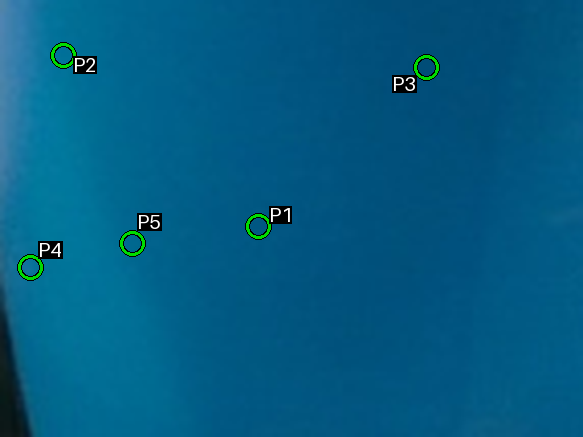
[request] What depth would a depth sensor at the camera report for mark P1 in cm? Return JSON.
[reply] {"answer_cm": 5.0}
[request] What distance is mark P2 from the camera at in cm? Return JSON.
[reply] {"answer_cm": 4.8}
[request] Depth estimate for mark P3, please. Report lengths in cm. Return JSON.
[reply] {"answer_cm": 4.4}
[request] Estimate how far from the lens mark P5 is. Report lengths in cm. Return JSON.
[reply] {"answer_cm": 5.3}
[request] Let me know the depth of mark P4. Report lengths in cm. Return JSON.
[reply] {"answer_cm": 6.0}
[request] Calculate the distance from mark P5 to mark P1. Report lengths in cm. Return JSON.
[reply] {"answer_cm": 0.8}
